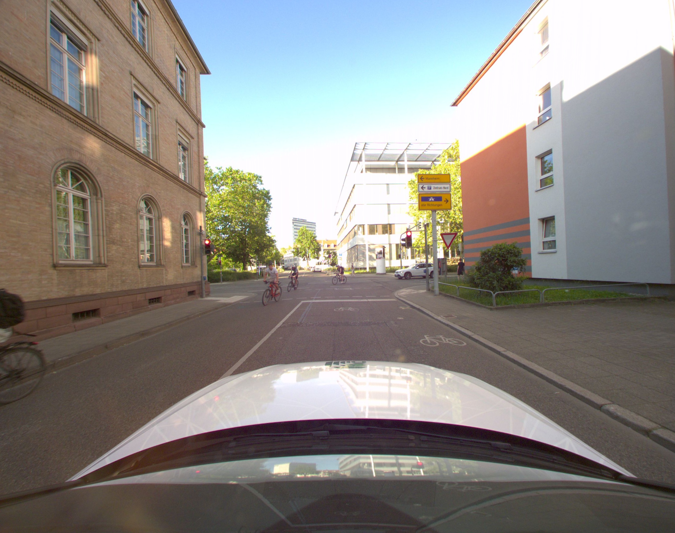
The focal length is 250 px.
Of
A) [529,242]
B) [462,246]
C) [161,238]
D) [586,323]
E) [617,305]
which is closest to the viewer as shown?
[586,323]

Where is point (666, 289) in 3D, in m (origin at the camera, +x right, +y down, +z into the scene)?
(9.52, 0.70, 7.42)

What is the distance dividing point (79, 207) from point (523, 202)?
56.8ft

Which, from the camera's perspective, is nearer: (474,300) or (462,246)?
(474,300)

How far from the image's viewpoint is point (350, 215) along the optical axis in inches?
2183

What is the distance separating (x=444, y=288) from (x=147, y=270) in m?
12.6

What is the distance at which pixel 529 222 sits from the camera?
1184cm

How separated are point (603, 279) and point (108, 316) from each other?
54.0 ft

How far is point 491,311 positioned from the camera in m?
7.38

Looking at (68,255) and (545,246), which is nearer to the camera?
(68,255)

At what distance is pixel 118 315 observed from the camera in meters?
8.10

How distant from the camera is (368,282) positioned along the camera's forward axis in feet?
70.4

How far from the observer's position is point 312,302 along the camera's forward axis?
1087 centimetres

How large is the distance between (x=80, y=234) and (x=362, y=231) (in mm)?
42406

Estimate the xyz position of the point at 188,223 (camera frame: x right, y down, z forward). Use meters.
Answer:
(-8.30, -2.23, 13.62)

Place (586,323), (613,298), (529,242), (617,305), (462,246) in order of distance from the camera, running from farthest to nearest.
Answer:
(462,246)
(529,242)
(613,298)
(617,305)
(586,323)

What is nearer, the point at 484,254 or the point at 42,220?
the point at 42,220

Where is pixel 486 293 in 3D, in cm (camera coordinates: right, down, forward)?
(546, 105, 957)

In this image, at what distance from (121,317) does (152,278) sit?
7.41 ft

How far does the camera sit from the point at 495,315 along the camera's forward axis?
6.76 metres

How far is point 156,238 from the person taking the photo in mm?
10710

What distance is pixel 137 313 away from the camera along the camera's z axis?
8.96 metres

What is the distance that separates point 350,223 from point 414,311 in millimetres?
46430
